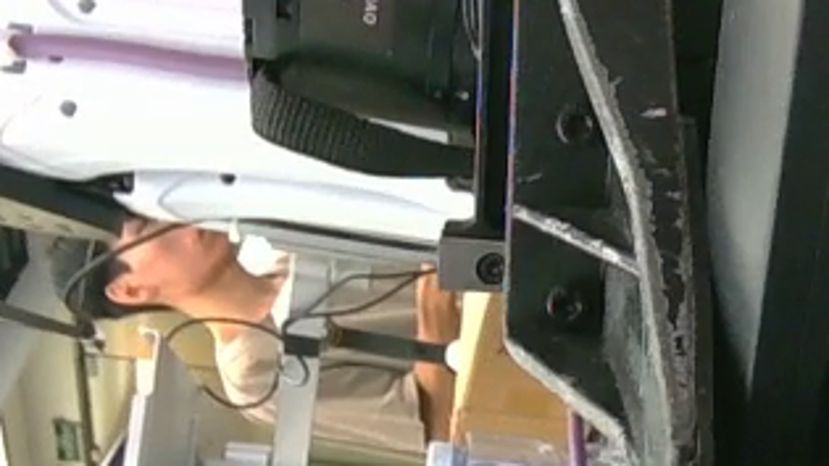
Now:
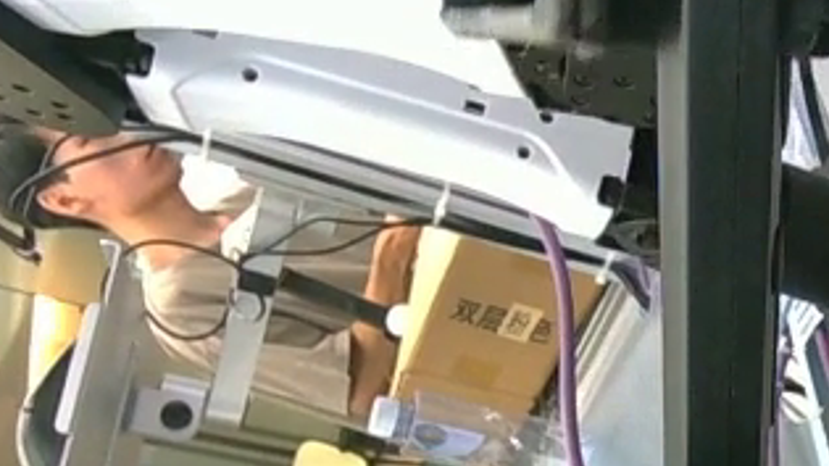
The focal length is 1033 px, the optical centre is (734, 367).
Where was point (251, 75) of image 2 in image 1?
[229, 178]
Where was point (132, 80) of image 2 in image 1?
[120, 196]
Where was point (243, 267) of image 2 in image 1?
[287, 333]
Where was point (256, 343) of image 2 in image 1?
[308, 405]
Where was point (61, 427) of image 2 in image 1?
out of view
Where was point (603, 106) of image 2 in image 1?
hidden
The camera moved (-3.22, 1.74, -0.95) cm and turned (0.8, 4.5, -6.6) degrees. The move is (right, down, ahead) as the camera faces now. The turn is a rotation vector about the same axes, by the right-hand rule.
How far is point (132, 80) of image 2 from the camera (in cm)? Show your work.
Match in image 1: (120, 196)
Lens distortion: too large to triangulate
Estimated depth ≈ 38.9 cm
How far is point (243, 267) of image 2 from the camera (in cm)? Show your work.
Match in image 1: (287, 333)
Lens distortion: small
With the camera's turn undone = (287, 333) rotated by (-0.8, -4.5, 6.6) degrees = (194, 289)
Disparity in x = 194 − 243 = -49 px
Pixels from centre = 194 − 734 = -540 px
Depth = (focal length × move right − pixels from centre × move ahead) ÷ disparity = (1033 × (-3.22) − (-540) × (-0.95)) ÷ (-49) = (-3326.26 − 513) ÷ (-49) = -3839.26 ÷ (-49) = 78.4 cm
